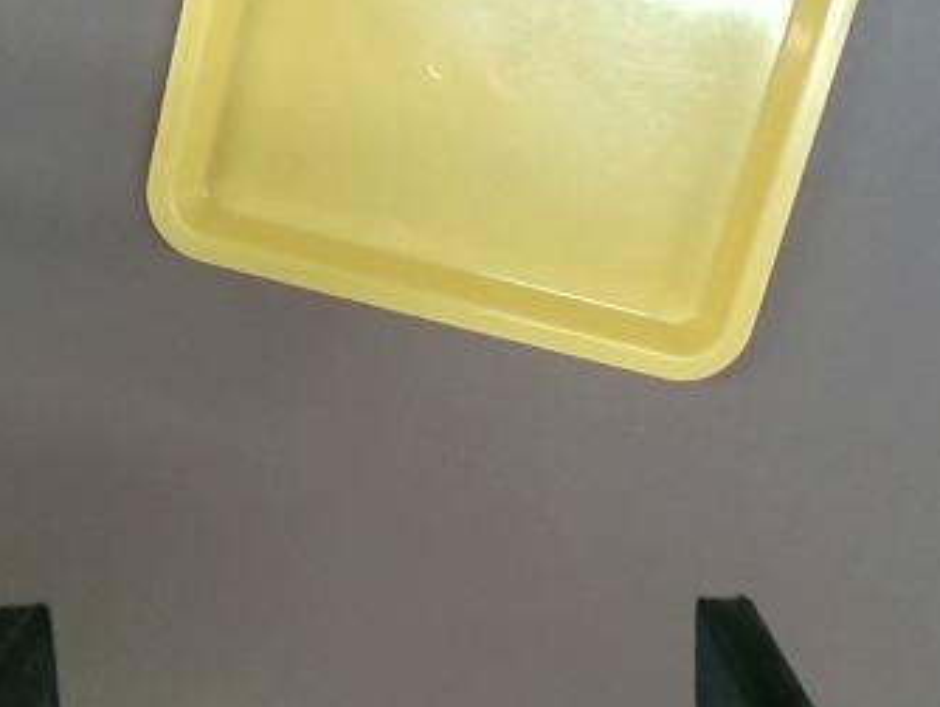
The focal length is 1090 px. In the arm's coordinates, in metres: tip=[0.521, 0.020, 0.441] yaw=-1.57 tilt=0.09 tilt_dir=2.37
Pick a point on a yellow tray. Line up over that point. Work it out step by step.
Yellow tray: pixel (502, 77)
Where the gripper would land: (469, 189)
Gap right in the picture ~ 0.019 m
Gap up in the picture ~ 0.061 m
Picture right, in the arm's axes = (cos(yaw), sin(yaw)) = (cos(-1.57), sin(-1.57)) = (0.001, -1.000)
Picture up, in the arm's axes = (-sin(yaw), cos(yaw)) = (1.000, 0.001)
Move = gap right * picture right + gap up * picture up = 0.019 * (0.001, -1.000) + 0.061 * (1.000, 0.001) = (0.061, -0.019) m
Goal = tip + move = (0.521, 0.020) + (0.061, -0.019) = (0.582, 0.001) m
Distance to move = sqrt(0.061**2 + (-0.019)**2) = 0.064 m
Lined up before moving (within 0.02 m)? 0.064 >= 0.02, so no
